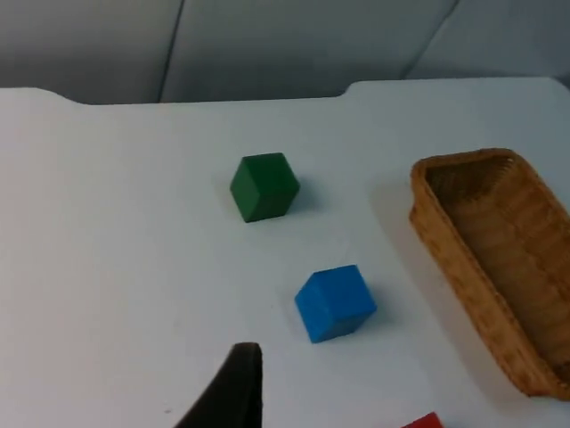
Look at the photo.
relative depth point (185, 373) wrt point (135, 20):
-6.4 inches
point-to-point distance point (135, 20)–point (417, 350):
18.8 inches
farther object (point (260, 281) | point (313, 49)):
point (313, 49)
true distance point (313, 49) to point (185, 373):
19.7 inches
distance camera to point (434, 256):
25.1 inches
